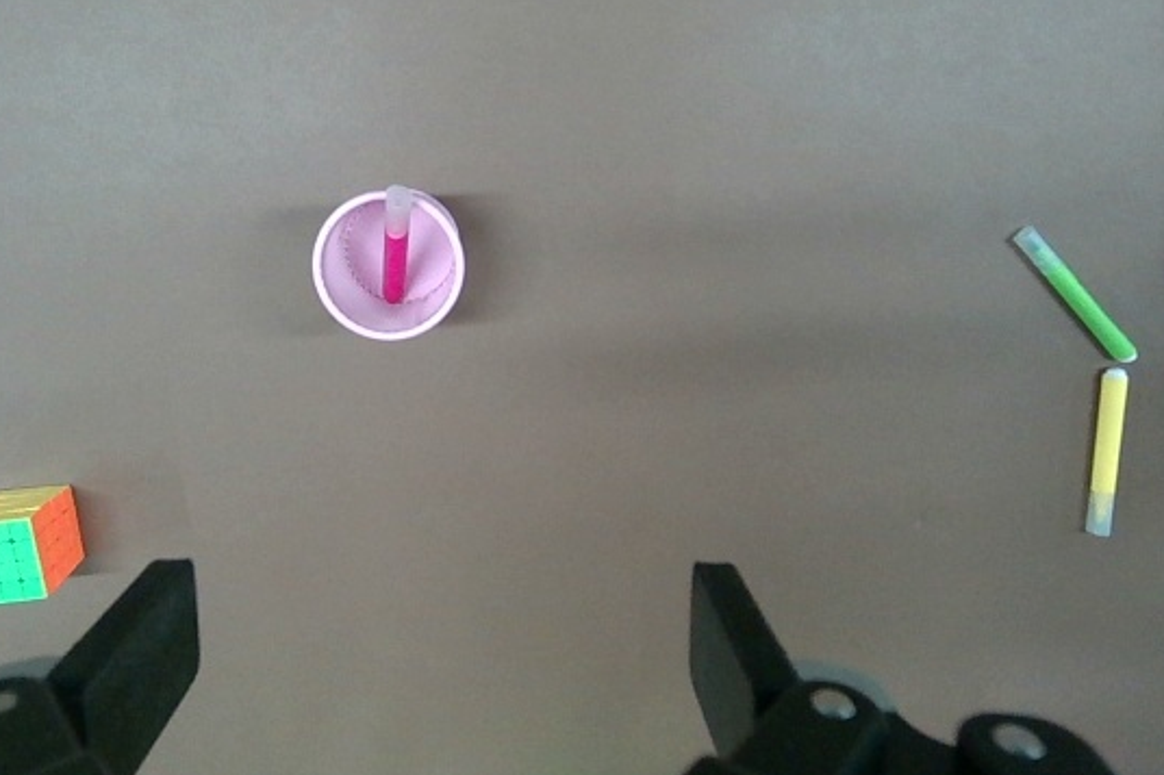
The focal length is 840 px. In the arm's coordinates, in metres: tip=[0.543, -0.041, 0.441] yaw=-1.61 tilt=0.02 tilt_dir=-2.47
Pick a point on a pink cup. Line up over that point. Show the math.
Pink cup: pixel (428, 302)
Spot straight below the gripper: (478, 319)
Offset right in the picture ≈ -0.032 m
Offset up in the picture ≈ 0.018 m
Picture right, in the arm's axes = (cos(yaw), sin(yaw)) = (cos(-1.61), sin(-1.61)) = (-0.039, -0.999)
Picture up, in the arm's axes = (-sin(yaw), cos(yaw)) = (0.999, -0.039)
Move = offset right * picture right + offset up * picture up = -0.032 * (-0.039, -0.999) + 0.018 * (0.999, -0.039) = (0.019, 0.031) m
New position = tip + move = (0.543, -0.041) + (0.019, 0.031) = (0.562, -0.010) m
Distance to move = sqrt(0.019^2 + 0.031^2) = 0.036 m
Lined up before moving (within 0.02 m)? 0.036 >= 0.02, so no
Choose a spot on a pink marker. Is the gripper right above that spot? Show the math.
Pink marker: pixel (398, 198)
Spot straight below the gripper: (478, 319)
Offset right in the picture ≈ -0.042 m
Offset up in the picture ≈ 0.085 m
Picture right, in the arm's axes = (cos(yaw), sin(yaw)) = (cos(-1.61), sin(-1.61)) = (-0.039, -0.999)
Picture up, in the arm's axes = (-sin(yaw), cos(yaw)) = (0.999, -0.039)
Move = offset right * picture right + offset up * picture up = -0.042 * (-0.039, -0.999) + 0.085 * (0.999, -0.039) = (0.087, 0.039) m
New position = tip + move = (0.543, -0.041) + (0.087, 0.039) = (0.630, -0.002) m
Distance to move = sqrt(0.087^2 + 0.039^2) = 0.095 m
Lined up (within 0.02 m)? 0.095 >= 0.02, so no
